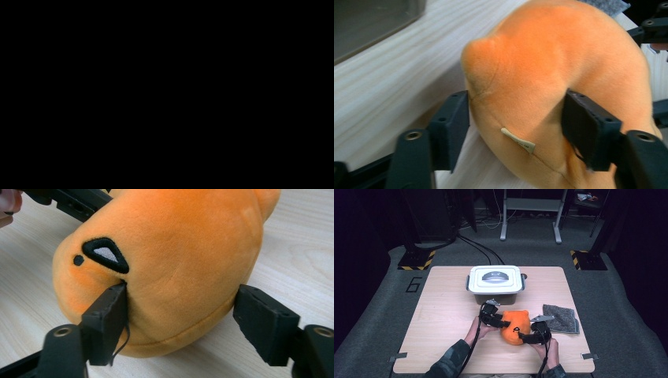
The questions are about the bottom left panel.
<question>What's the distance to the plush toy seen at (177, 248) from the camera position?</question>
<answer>3 inches</answer>
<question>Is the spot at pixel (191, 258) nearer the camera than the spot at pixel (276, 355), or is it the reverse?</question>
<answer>The spot at pixel (276, 355)</answer>
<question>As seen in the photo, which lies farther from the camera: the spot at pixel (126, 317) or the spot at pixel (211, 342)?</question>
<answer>The spot at pixel (211, 342)</answer>
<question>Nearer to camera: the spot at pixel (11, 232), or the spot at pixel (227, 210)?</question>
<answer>The spot at pixel (227, 210)</answer>
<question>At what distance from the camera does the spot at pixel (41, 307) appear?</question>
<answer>7 inches</answer>
